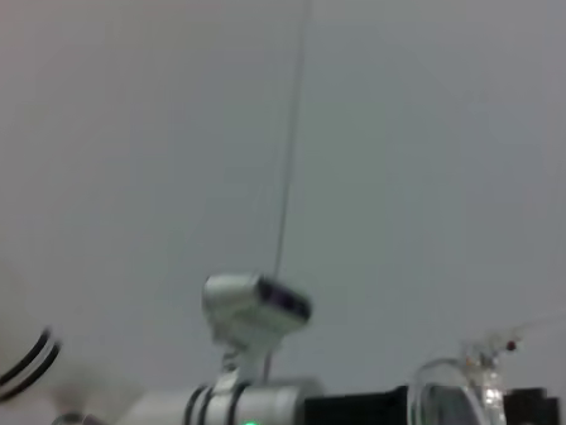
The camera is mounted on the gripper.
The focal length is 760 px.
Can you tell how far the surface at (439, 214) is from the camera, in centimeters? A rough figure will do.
Approx. 83 cm

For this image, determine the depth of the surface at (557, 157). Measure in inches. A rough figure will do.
Approx. 33 in

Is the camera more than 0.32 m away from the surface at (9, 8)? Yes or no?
Yes

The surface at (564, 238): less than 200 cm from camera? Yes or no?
Yes

